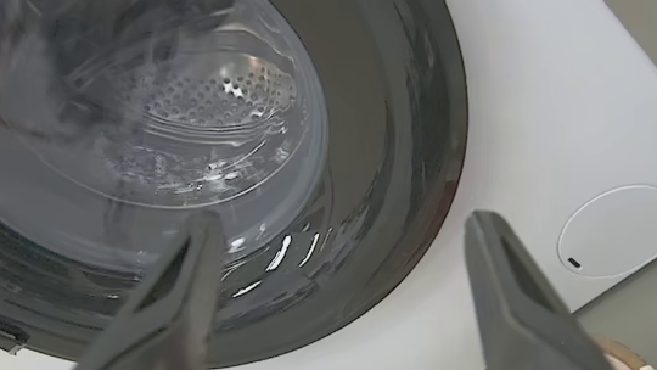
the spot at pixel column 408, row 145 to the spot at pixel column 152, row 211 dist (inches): 9
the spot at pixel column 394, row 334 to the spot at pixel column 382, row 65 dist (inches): 12
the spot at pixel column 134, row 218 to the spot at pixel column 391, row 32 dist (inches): 11
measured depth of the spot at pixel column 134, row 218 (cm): 52
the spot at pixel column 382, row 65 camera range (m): 0.38
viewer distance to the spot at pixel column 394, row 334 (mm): 589
